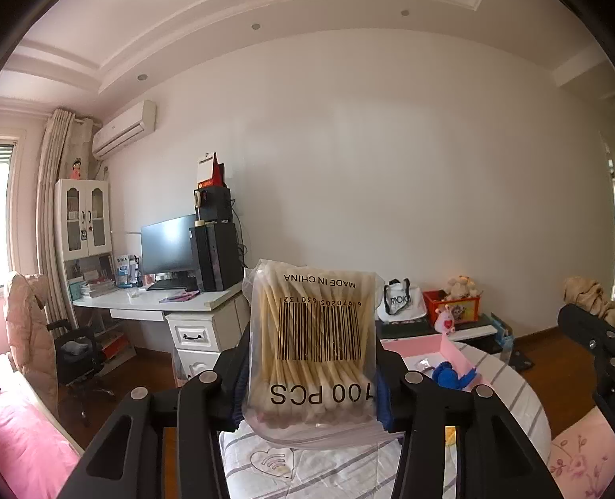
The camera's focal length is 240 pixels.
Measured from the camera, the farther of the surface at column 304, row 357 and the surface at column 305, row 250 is the surface at column 305, row 250.
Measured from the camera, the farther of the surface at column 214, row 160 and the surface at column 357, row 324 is the surface at column 214, row 160.
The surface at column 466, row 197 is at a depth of 1.42 m.
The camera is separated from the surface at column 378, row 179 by 1.47 m.
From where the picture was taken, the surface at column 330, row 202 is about 1.53 m away.
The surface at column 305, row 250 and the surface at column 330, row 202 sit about 0.34 m from each other.
